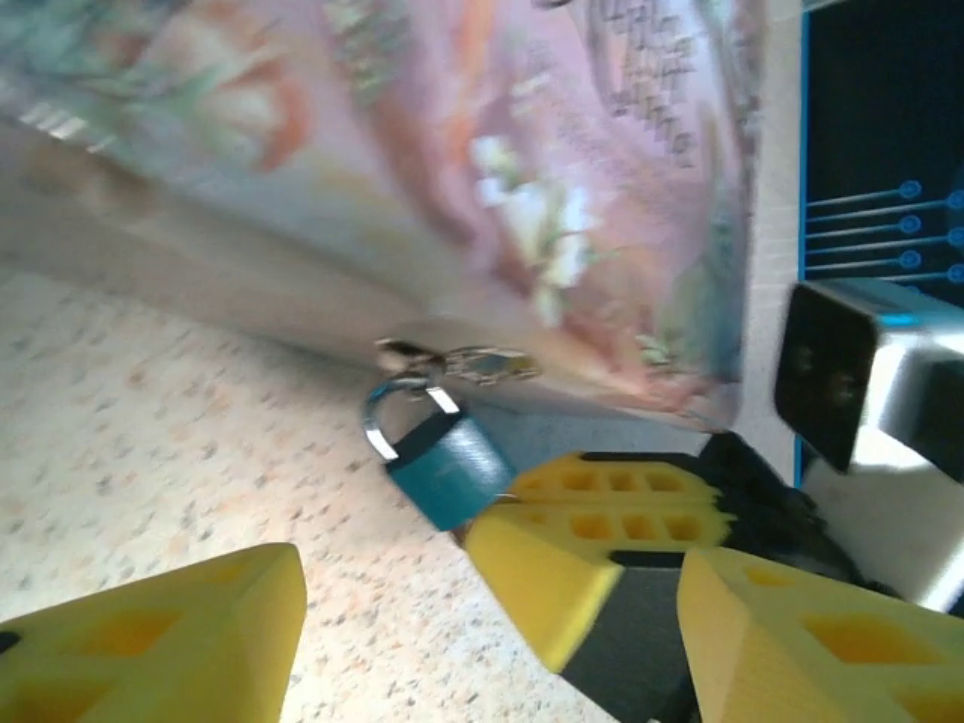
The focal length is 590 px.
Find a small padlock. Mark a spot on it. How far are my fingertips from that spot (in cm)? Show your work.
Where the fingertips would meet: at (489, 576), depth ≈ 9.3 cm
Small padlock: at (446, 463), depth ≈ 13.4 cm
Ahead = object depth - fingertip depth = 13.4 - 9.3 = 4.1 cm
Right of the fingertips ≈ -0.9 cm
Down from the fingertips ≈ -1.1 cm
Total distance = √(ahead² + right² + down²) = √(4.1² + (-0.9)² + (-1.1)²) = 4.3 cm
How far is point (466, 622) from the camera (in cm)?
22.1
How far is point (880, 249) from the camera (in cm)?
61.7
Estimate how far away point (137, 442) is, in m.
0.137
